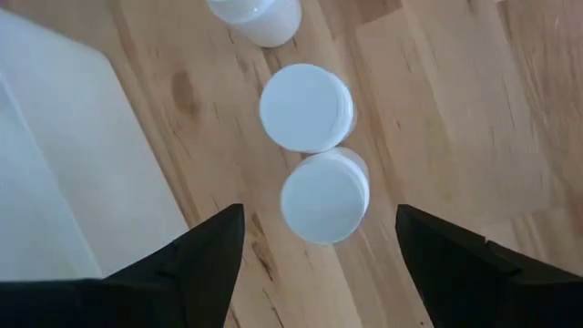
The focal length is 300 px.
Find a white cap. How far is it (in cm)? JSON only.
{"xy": [306, 110], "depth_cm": 12.1}
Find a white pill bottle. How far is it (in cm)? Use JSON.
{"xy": [266, 19], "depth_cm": 14.6}
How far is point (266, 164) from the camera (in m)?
0.20
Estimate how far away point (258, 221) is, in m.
0.21
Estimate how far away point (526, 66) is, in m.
0.16
